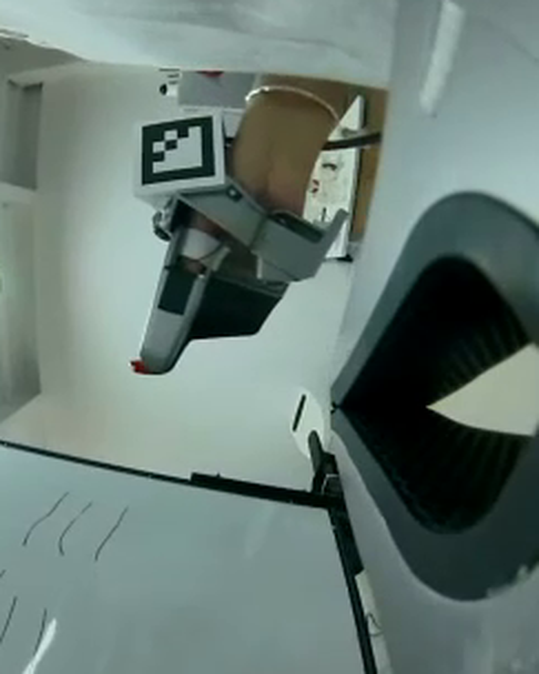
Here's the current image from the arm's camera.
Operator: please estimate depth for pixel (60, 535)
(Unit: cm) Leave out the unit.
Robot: 38.2
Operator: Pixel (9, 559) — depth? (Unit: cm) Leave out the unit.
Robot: 30.2
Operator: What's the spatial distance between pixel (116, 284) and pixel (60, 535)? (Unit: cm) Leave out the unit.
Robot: 209.3
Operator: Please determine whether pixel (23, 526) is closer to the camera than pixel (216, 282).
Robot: no
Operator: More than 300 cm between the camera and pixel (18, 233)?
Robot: no
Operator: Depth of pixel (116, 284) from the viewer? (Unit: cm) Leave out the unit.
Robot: 221.3
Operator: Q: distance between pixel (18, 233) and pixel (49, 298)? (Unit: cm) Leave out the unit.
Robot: 53.5
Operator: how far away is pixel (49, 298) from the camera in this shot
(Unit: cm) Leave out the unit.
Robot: 219.0
